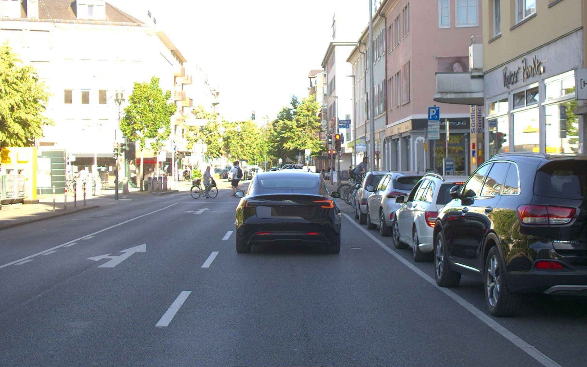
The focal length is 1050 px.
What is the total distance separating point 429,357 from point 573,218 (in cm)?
225

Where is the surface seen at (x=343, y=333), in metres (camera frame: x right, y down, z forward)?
(0.48, 1.42, 9.76)

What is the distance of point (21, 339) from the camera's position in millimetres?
9329

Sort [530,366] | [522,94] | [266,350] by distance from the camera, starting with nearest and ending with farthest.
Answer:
1. [530,366]
2. [266,350]
3. [522,94]

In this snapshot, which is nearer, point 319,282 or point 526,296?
point 526,296

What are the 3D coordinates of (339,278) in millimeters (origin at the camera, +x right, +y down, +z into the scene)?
(686, 1395, 14876)

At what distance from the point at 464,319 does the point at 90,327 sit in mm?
3767

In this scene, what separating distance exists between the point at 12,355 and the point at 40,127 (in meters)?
39.0

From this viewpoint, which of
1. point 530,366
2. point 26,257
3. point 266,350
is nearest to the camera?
point 530,366

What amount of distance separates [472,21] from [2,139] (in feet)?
78.5

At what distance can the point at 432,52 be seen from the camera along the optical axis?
173 feet

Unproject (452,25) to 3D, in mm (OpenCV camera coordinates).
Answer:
(8084, -7706, 52564)

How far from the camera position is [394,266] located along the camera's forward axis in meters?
16.6

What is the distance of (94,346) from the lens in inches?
349

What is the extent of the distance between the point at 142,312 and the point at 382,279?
451 cm

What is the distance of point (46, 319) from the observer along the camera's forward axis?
10.6 metres

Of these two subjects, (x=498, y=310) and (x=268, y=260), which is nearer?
(x=498, y=310)

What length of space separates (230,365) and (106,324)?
95.9 inches

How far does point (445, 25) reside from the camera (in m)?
52.4

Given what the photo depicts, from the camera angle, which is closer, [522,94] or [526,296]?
[526,296]

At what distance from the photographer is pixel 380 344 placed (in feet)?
29.9

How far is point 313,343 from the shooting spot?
30.1ft

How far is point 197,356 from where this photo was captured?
334 inches
